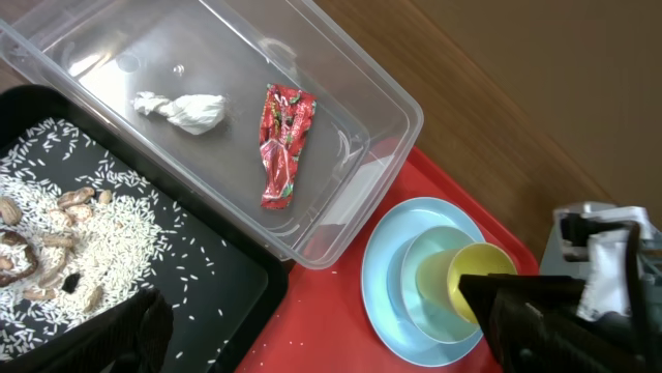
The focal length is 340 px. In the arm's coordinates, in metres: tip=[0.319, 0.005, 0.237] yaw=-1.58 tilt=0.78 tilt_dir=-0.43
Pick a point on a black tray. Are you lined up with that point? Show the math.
Black tray: at (244, 289)
Going straight down, the gripper lands at: (232, 280)
Gap right in the picture ≈ 0.012 m
Gap up in the picture ≈ -0.008 m
Picture right, in the arm's axes = (cos(yaw), sin(yaw)) = (cos(-1.58), sin(-1.58)) = (-0.009, -1.000)
Picture up, in the arm's axes = (-sin(yaw), cos(yaw)) = (1.000, -0.009)
Move = gap right × picture right + gap up × picture up = 0.012 × (-0.009, -1.000) + (-0.008) × (1.000, -0.009) = (-0.008, -0.012) m
Target = tip + move = (0.319, 0.005) + (-0.008, -0.012) = (0.311, -0.007) m
Length of the move = √((-0.008)² + (-0.012)²) = 0.014 m
Lined up (within 0.02 m)? 0.014 < 0.02, so yes
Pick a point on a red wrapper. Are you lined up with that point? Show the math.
Red wrapper: at (288, 112)
Going straight down, the gripper lands at: (232, 280)
Gap right in the picture ≈ 0.042 m
Gap up in the picture ≈ 0.174 m
Picture right, in the arm's axes = (cos(yaw), sin(yaw)) = (cos(-1.58), sin(-1.58)) = (-0.009, -1.000)
Picture up, in the arm's axes = (-sin(yaw), cos(yaw)) = (1.000, -0.009)
Move = gap right × picture right + gap up × picture up = 0.042 × (-0.009, -1.000) + 0.174 × (1.000, -0.009) = (0.174, -0.044) m
Target = tip + move = (0.319, 0.005) + (0.174, -0.044) = (0.493, -0.039) m
Length of the move = √(0.174² + (-0.044)²) = 0.179 m
Lined up (within 0.02 m)? 0.179 ≥ 0.02, so no
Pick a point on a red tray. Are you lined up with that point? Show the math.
Red tray: at (318, 337)
Going straight down, the gripper lands at: (232, 280)
Gap right in the picture ≈ 0.088 m
Gap up in the picture ≈ -0.055 m
Picture right, in the arm's axes = (cos(yaw), sin(yaw)) = (cos(-1.58), sin(-1.58)) = (-0.009, -1.000)
Picture up, in the arm's axes = (-sin(yaw), cos(yaw)) = (1.000, -0.009)
Move = gap right × picture right + gap up × picture up = 0.088 × (-0.009, -1.000) + (-0.055) × (1.000, -0.009) = (-0.056, -0.088) m
Target = tip + move = (0.319, 0.005) + (-0.056, -0.088) = (0.263, -0.083) m
Length of the move = √((-0.056)² + (-0.088)²) = 0.104 m
Lined up (within 0.02 m)? 0.104 ≥ 0.02, so no
